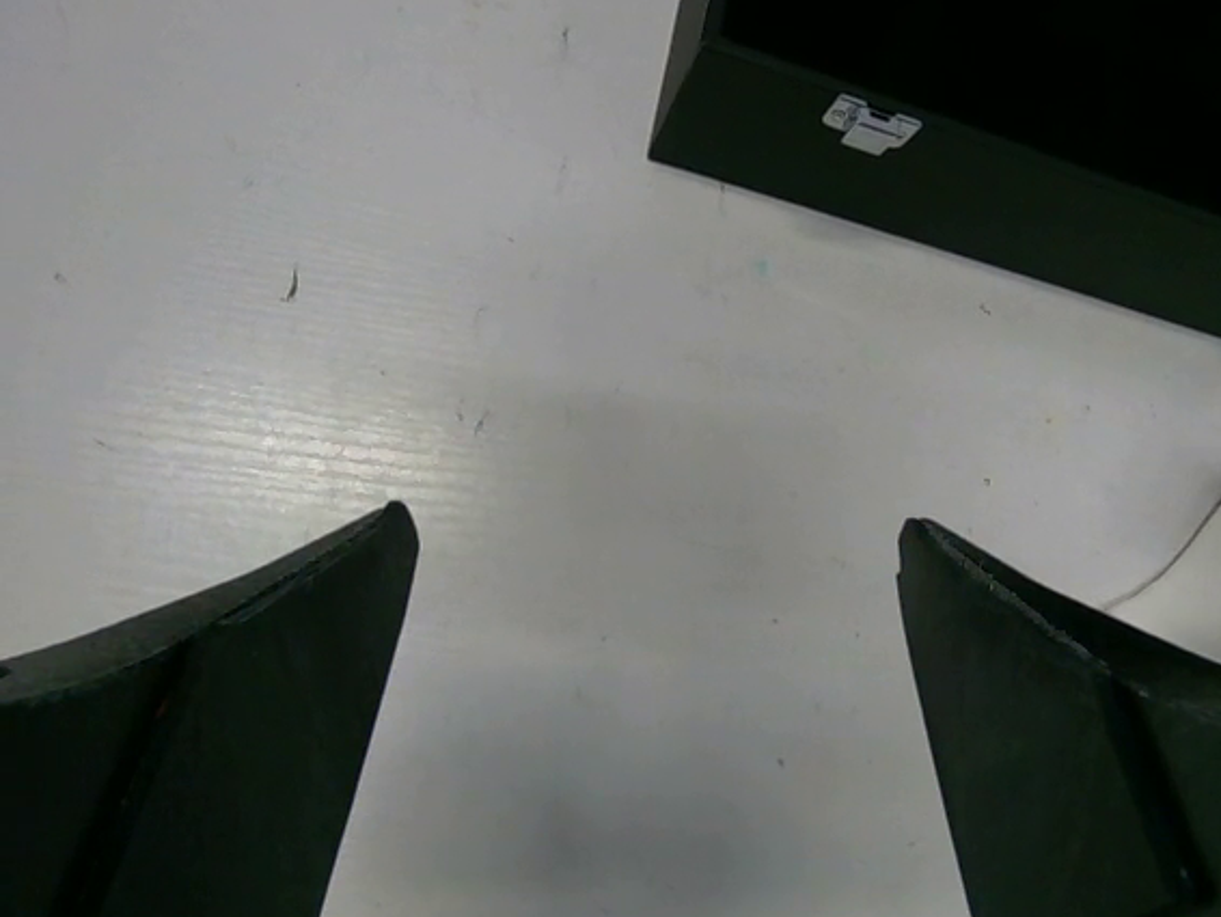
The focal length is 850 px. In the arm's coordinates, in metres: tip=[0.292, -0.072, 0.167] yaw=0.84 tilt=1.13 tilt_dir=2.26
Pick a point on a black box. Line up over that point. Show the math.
Black box: pixel (1066, 98)
Going straight down, the gripper lands at: (538, 578)
Error right in the image ≈ 0.201 m
Error up in the image ≈ 0.199 m
Image right, in the arm's axes = (cos(yaw), sin(yaw)) = (cos(0.84), sin(0.84)) = (0.667, 0.745)
Image up, in the arm's axes = (-sin(yaw), cos(yaw)) = (-0.745, 0.667)
Move = error right × image right + error up × image up = 0.201 × (0.667, 0.745) + 0.199 × (-0.745, 0.667) = (-0.014, 0.282) m
New position = tip + move = (0.292, -0.072) + (-0.014, 0.282) = (0.278, 0.210) m
Distance to move = √((-0.014)² + 0.282²) = 0.282 m
Lined up before moving (within 0.02 m)? 0.282 ≥ 0.02, so no
